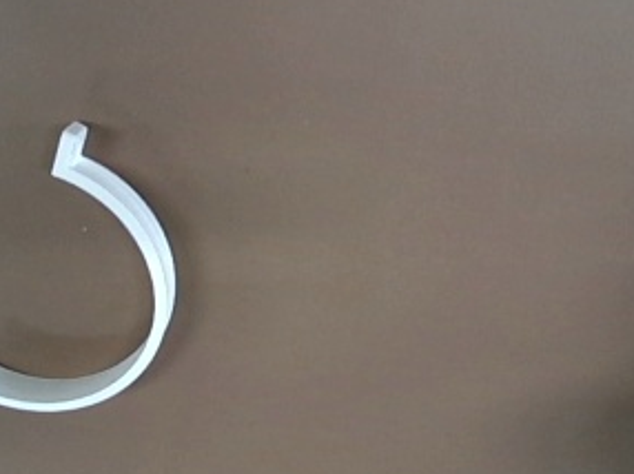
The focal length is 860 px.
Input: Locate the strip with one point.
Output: <162, 286>
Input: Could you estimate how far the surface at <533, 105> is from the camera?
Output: 44.3 centimetres
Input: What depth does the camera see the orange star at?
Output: not found
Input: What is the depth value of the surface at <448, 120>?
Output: 44.8 centimetres
